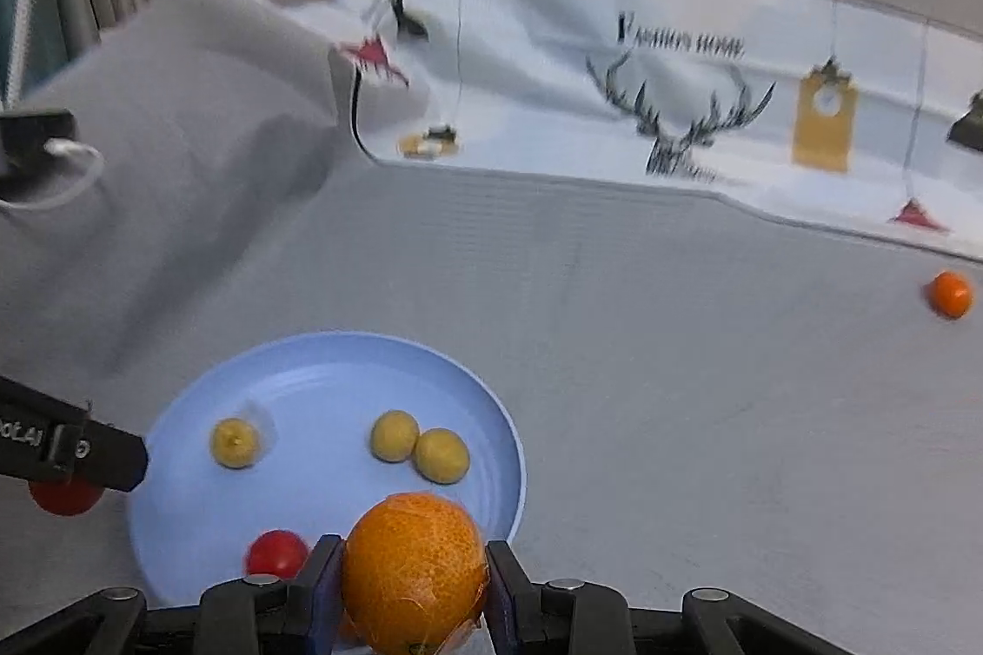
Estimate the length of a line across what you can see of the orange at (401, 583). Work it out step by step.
Real size ≈ 3.3 cm
Opposite edges: (357, 628), (470, 517)
Apparent size = sqrt((470 - 357)^2 + (628 - 517)^2) = 158 px
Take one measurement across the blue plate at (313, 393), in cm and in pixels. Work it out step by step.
Real size ≈ 19.8 cm
Opposite edges: (134, 492), (509, 416)
Apparent size = sqrt((509 - 134)^2 + (492 - 416)^2) = 383 px
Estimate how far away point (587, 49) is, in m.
0.56
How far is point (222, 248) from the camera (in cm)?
43.7
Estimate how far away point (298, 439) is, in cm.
35.5
